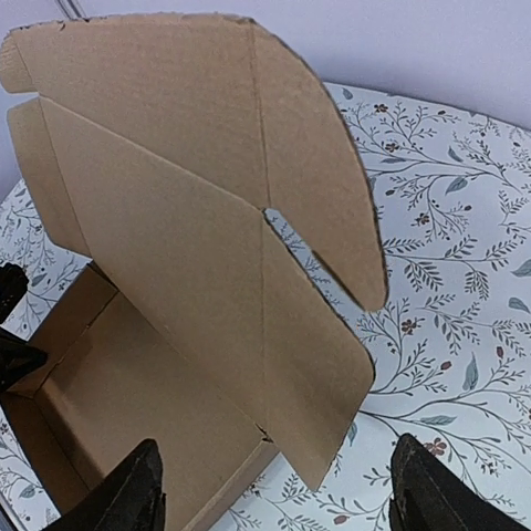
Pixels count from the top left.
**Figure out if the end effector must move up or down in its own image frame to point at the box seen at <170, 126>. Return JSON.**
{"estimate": "up"}

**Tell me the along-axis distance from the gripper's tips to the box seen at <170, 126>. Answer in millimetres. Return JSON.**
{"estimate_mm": 70}

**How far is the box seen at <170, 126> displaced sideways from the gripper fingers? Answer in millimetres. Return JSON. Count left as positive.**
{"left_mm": 36}

